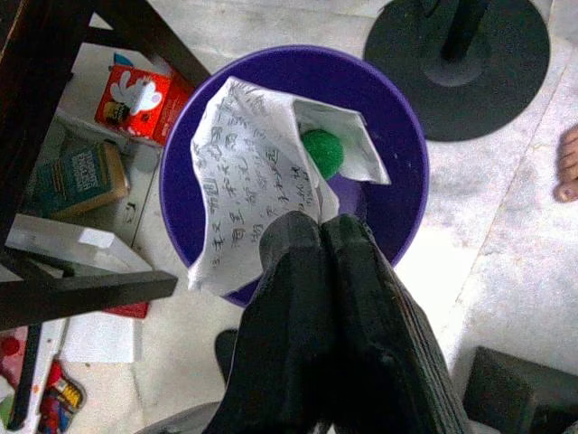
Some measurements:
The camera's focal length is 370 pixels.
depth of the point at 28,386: 0.677m
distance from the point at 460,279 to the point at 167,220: 0.478m
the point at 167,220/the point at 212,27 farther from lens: the point at 212,27
